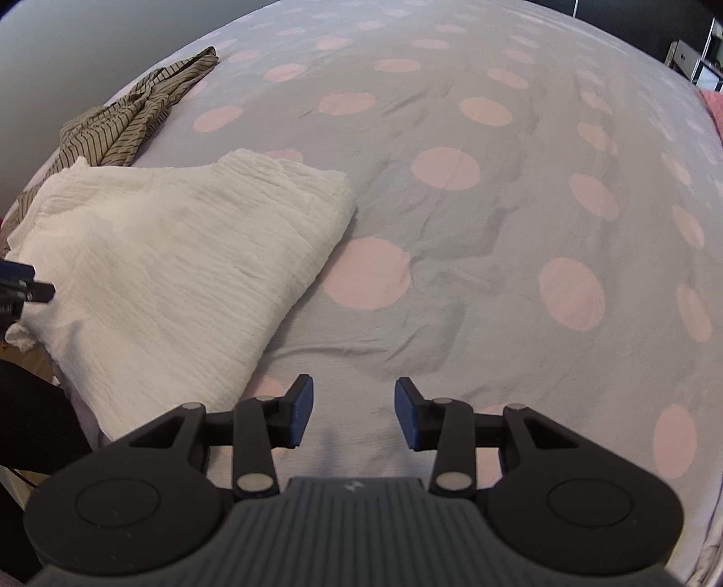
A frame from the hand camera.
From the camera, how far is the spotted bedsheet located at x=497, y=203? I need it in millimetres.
306 millimeters

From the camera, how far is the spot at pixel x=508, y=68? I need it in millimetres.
454 millimeters

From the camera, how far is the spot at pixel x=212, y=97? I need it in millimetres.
445 millimeters

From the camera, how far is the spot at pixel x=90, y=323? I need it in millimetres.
240 millimeters

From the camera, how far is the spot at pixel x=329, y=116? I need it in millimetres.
382 millimeters

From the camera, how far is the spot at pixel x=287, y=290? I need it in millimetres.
255 millimeters

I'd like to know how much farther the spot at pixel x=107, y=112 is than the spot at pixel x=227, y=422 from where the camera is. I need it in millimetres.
325 millimeters

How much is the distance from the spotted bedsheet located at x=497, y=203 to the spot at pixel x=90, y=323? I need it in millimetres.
408 millimeters

